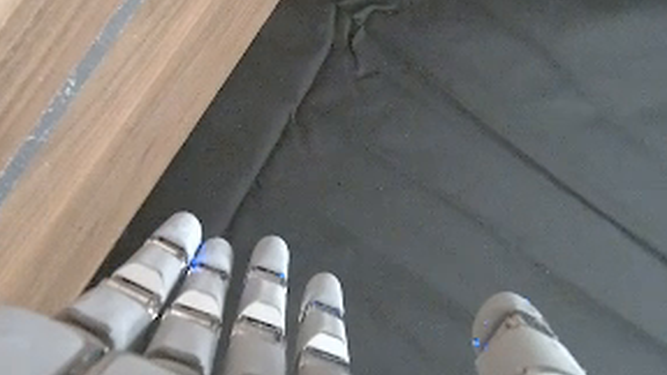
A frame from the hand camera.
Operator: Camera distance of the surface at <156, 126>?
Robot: Roughly 42.9 centimetres from the viewpoint.
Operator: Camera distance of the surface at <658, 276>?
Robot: Roughly 62.5 centimetres from the viewpoint.
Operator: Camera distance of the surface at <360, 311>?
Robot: Roughly 55.5 centimetres from the viewpoint.
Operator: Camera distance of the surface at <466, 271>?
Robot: Roughly 58.3 centimetres from the viewpoint.
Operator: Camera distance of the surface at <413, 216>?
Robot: Roughly 58.1 centimetres from the viewpoint.
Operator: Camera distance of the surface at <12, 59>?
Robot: Roughly 21.6 centimetres from the viewpoint.
